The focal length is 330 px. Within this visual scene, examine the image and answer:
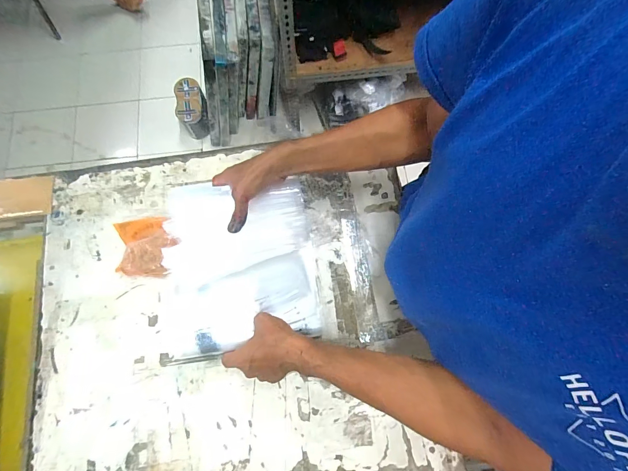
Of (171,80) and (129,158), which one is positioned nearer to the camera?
(129,158)

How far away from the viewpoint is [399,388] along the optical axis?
13.97 inches

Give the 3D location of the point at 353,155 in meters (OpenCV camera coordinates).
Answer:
(0.054, -0.110, 0.454)

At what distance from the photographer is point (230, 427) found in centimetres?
50.2

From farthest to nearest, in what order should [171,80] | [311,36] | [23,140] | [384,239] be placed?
[171,80]
[23,140]
[311,36]
[384,239]

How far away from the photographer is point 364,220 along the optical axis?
1.911ft

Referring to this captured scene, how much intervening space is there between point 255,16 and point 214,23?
0.491ft

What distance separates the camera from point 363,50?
1.122 metres

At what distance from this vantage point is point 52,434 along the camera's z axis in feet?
1.634

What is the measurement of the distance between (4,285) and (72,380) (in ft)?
0.814

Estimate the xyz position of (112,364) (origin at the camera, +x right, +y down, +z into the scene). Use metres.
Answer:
(-0.324, 0.207, 0.527)

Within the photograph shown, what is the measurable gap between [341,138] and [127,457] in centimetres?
56.6

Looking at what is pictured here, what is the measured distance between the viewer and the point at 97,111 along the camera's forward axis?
4.898 feet

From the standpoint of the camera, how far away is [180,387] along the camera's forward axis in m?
0.517

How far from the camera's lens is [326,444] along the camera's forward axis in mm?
493

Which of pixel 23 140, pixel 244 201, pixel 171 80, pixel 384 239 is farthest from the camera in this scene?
pixel 171 80

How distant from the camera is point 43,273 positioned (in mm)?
560

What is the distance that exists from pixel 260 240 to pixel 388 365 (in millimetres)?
266

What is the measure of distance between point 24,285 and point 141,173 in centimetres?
29.6

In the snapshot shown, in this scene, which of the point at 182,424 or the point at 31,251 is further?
the point at 31,251

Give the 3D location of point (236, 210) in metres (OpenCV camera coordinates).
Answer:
(-0.113, -0.036, 0.479)

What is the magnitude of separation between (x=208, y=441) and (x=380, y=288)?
14.04 inches
